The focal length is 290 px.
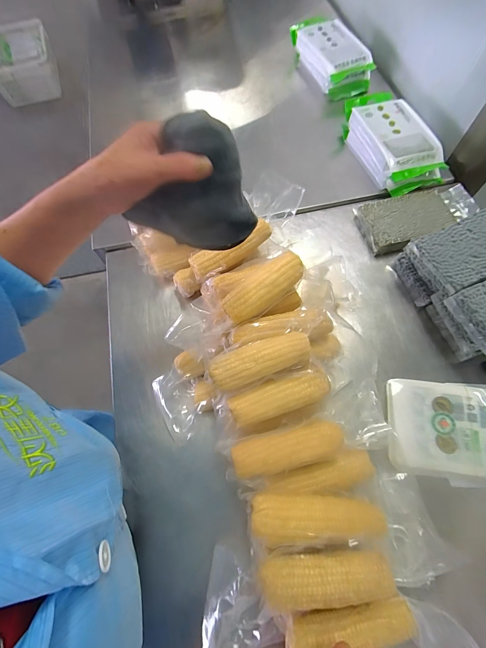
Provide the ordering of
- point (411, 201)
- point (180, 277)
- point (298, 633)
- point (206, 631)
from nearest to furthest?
point (298, 633), point (206, 631), point (180, 277), point (411, 201)

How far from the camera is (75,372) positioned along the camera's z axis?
1.50m

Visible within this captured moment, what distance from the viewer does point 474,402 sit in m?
0.45

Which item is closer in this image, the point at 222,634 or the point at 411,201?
the point at 222,634

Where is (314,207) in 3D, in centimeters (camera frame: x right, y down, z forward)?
(15.8, -25.6, 63.7)

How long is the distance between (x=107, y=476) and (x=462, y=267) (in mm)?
563

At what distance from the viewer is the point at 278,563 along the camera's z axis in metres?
0.34

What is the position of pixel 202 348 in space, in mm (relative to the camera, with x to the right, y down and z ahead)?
(-59, 36, 421)

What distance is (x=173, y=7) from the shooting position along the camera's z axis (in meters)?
1.07

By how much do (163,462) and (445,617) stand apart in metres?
0.40

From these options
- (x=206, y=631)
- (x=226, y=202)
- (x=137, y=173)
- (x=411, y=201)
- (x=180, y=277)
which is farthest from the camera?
(x=411, y=201)

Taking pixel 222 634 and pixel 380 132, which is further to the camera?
pixel 380 132

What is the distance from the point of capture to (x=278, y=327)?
0.42 meters

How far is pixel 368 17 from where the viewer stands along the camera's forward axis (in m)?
1.37

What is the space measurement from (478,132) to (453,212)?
194mm

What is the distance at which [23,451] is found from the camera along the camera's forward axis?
20.7 centimetres

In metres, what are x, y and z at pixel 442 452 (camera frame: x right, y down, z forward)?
(0.295, 0.189, 0.428)

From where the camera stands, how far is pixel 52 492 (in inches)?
8.20

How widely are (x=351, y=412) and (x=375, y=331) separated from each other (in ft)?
0.61

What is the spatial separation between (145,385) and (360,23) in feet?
6.31

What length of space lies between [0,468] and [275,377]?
0.30m

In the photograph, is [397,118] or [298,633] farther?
[397,118]

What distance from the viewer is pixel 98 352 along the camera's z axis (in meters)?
1.53
